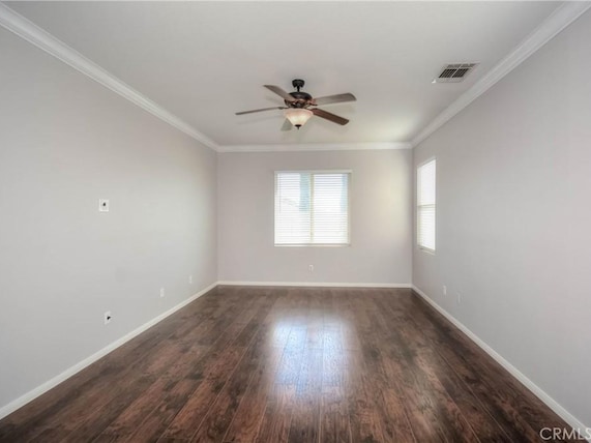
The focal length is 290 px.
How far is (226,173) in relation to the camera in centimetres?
571

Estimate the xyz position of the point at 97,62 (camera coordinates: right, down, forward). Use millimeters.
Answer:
(-1769, -1426, 2638)

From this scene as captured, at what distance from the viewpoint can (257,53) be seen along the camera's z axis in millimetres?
2397

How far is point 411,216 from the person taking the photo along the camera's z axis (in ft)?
17.3

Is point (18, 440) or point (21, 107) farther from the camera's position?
point (21, 107)

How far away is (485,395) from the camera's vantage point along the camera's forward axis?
2084 millimetres

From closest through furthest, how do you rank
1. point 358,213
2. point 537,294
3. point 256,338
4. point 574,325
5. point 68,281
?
point 574,325
point 537,294
point 68,281
point 256,338
point 358,213

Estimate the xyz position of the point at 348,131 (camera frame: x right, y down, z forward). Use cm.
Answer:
(86, -145, 458)

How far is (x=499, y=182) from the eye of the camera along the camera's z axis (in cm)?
259

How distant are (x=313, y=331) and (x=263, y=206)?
9.54ft

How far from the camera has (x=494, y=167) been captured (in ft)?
8.76

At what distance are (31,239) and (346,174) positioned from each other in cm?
452

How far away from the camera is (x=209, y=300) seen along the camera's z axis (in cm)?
467

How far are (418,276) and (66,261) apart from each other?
4.82m

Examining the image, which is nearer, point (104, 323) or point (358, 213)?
point (104, 323)

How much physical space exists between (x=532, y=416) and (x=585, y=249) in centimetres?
117

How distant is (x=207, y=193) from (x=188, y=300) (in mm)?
1898

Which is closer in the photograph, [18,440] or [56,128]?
[18,440]

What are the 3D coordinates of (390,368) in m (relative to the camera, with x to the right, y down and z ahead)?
(0.85, 1.30, 2.49)

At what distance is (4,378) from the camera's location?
201 cm

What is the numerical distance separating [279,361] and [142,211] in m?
2.33

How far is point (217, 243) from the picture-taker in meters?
5.70

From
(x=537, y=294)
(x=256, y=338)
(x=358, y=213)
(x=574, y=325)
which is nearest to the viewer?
(x=574, y=325)
